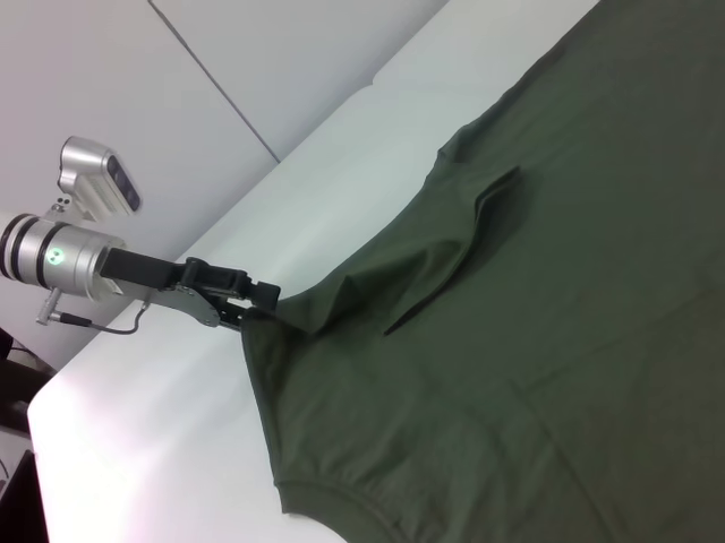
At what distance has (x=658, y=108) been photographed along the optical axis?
52.0 cm

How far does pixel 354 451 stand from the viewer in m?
0.447

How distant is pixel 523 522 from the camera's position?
1.125 feet

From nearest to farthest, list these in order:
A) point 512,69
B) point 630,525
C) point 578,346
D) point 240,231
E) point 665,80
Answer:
point 630,525
point 578,346
point 665,80
point 512,69
point 240,231

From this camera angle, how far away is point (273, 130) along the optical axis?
0.931 metres

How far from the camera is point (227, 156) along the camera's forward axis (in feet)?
2.992

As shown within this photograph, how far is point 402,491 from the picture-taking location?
401 millimetres

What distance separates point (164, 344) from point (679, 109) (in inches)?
21.07

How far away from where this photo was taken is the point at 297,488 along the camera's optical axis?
45.2 centimetres

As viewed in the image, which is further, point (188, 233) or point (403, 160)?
point (188, 233)

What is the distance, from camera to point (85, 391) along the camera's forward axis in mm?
763

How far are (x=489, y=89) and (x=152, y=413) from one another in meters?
0.462

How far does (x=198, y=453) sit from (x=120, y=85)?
0.484m

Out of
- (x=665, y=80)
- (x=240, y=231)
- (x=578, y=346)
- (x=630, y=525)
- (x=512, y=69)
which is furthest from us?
(x=240, y=231)

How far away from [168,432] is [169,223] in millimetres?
372

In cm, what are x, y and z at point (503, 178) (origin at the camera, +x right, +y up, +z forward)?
(10.6, 7.6, 54.3)

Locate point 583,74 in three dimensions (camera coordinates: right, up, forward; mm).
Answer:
(192, 179, 620)

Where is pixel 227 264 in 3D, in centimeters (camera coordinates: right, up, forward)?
(-16.3, 1.1, 78.9)

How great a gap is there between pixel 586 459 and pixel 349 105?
67.0cm

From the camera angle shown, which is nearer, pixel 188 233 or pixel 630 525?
pixel 630 525

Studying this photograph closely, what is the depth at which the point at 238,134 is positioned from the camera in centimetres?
91.0

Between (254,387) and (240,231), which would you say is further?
(240,231)

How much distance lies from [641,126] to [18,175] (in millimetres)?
672
